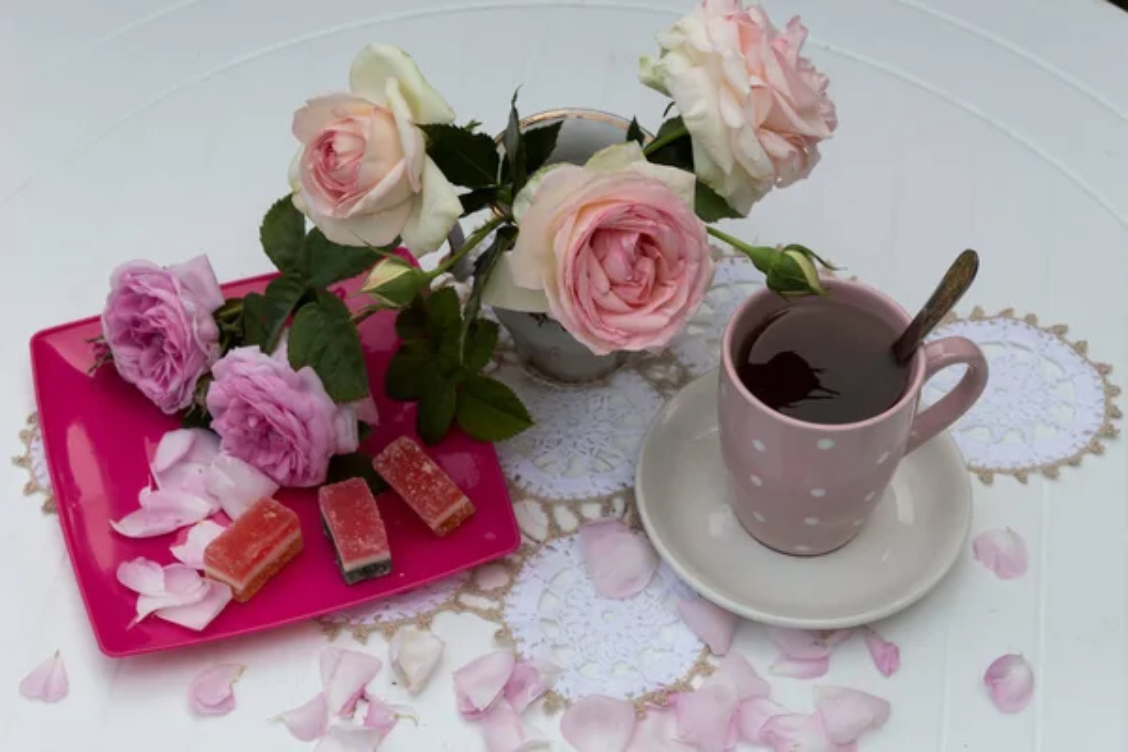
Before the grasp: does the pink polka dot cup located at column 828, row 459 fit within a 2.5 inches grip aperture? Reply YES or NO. NO.
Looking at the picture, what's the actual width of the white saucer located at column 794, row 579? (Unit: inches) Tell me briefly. roughly 5.4 inches
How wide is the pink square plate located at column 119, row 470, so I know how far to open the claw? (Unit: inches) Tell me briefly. roughly 8.1 inches
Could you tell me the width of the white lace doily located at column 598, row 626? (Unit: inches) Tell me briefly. Maybe 3.2 inches.
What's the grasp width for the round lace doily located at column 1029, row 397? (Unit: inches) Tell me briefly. Looks like 3.5 inches.
